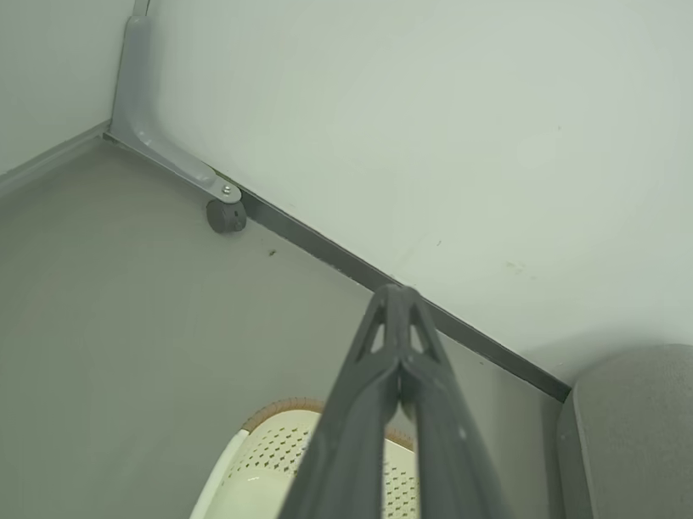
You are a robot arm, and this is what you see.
Which has more distance from the camera: point (x=138, y=499) or point (x=405, y=264)? point (x=405, y=264)
At what distance from the camera does point (x=64, y=463) appear, in cm? 42.6
How far would I have to move to get from point (x=642, y=467) to point (x=64, y=463) in a straight line, in cm? 70.8
